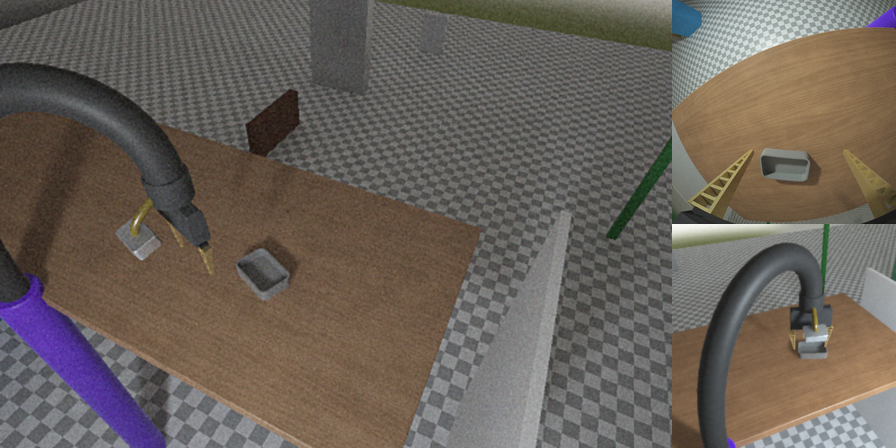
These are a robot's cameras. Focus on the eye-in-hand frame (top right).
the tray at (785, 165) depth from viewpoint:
10 in
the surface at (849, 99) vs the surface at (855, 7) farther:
The surface at (855, 7)
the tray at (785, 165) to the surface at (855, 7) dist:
63 in
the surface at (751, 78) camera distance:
9 in
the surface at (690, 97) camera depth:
10 in
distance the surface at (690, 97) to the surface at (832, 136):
15 in
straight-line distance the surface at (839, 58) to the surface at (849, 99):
3 in
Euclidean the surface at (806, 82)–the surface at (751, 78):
4 in
